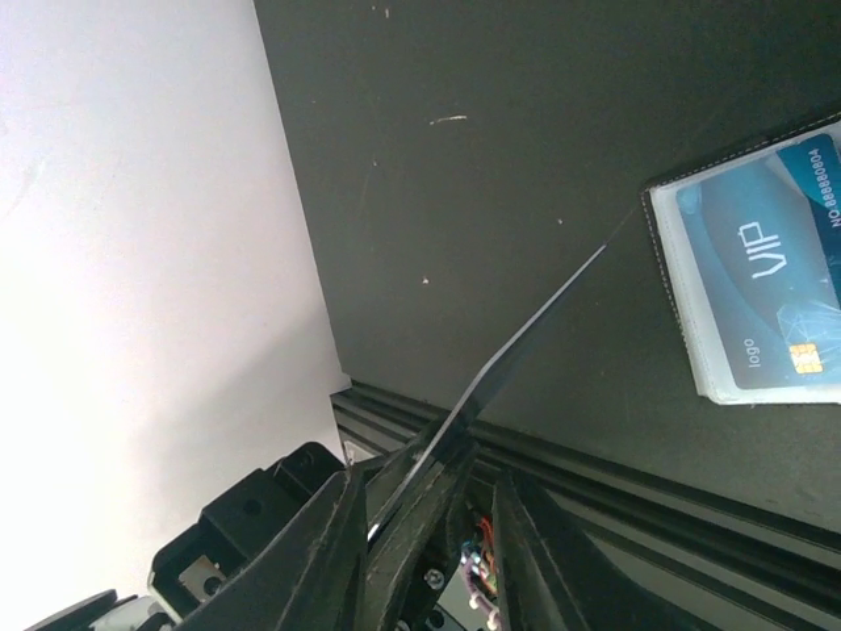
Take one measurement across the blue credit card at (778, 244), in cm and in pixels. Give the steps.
Real span ≈ 8.5 cm
Edges: (751, 160), (823, 383)
Span in the image = √((823 − 751)² + (383 − 160)²) = 234 px
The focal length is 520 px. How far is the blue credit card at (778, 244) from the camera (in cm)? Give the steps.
Distance = focal length × real span / span in the image = 520 × 8.5 / 234 = 18.9 cm
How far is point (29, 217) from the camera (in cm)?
54.1
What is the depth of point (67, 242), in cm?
55.8
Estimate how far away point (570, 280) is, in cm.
28.9
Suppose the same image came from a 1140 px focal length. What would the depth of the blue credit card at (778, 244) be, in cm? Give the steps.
Distance = focal length × real span / span in the image = 1140 × 8.5 / 234 = 41.4 cm
